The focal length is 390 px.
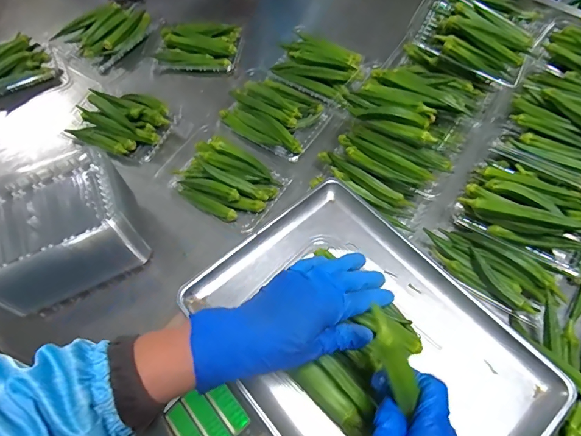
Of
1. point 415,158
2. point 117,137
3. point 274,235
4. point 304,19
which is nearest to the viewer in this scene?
point 274,235

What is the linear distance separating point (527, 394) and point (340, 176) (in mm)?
357

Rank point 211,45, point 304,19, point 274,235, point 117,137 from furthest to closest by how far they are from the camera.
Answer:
point 304,19
point 211,45
point 117,137
point 274,235

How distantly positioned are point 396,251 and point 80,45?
0.787 m

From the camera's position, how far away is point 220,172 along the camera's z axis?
60.1 centimetres

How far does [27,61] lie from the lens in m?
0.767

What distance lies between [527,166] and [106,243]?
59.3 centimetres

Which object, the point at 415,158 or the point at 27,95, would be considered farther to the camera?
the point at 27,95

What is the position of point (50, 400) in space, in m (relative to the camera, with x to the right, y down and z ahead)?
(-0.163, 0.124, 0.263)

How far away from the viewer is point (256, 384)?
0.388 metres

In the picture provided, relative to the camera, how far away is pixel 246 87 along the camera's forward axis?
0.705 m

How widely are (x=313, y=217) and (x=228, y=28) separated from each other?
0.508 m

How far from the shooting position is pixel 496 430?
1.182ft

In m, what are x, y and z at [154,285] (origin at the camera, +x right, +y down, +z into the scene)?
(-0.199, 0.099, 0.570)

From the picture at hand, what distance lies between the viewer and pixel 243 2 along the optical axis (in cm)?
107.8

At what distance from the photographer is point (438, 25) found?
648 millimetres

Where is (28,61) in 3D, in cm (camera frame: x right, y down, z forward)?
(-52.0, -31.0, 76.7)

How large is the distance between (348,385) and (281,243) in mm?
176

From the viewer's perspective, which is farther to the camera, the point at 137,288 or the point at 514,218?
the point at 137,288

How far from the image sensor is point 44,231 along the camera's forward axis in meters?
0.496

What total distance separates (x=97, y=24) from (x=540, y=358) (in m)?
0.962

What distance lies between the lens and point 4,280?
1.476ft

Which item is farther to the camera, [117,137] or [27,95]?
[27,95]
